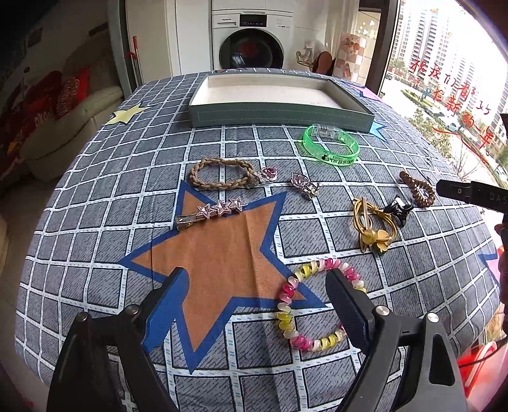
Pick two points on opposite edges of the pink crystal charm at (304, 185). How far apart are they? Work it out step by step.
Actual size ≈ 3.3 cm
Endpoints: (291, 174), (317, 195)
Apparent size = sqrt((317 - 291)^2 + (195 - 174)^2) = 33 px
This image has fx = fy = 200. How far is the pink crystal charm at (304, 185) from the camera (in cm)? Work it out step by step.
Depth = focal length * actual size / apparent size = 200 * 3.3 / 33 = 20.0 cm
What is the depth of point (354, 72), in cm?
85.3
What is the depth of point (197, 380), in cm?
8.9
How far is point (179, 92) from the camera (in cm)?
35.9
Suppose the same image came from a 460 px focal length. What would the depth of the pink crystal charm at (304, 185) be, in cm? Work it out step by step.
Depth = focal length * actual size / apparent size = 460 * 3.3 / 33 = 46.0 cm
